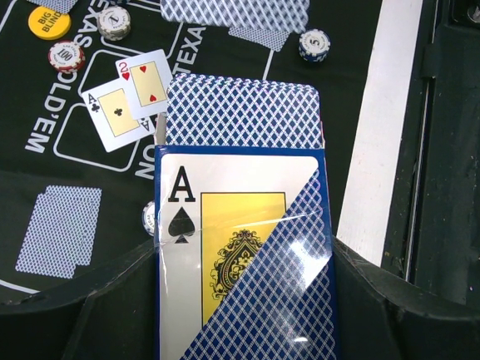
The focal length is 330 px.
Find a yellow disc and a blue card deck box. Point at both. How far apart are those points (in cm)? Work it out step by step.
Yellow disc: at (49, 20), depth ~ 41.5 cm
Blue card deck box: at (247, 333), depth ~ 10.8 cm
Difference across the image ~ 38.6 cm
Depth difference = 41.5 - 10.8 = 30.7 cm
Straight-line distance = sqrt(difference across the image**2 + depth difference**2) = sqrt(38.6**2 + 30.7**2) = 49.3 cm
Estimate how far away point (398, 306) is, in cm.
7.0
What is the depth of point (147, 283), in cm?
8.8
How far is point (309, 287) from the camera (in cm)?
10.9
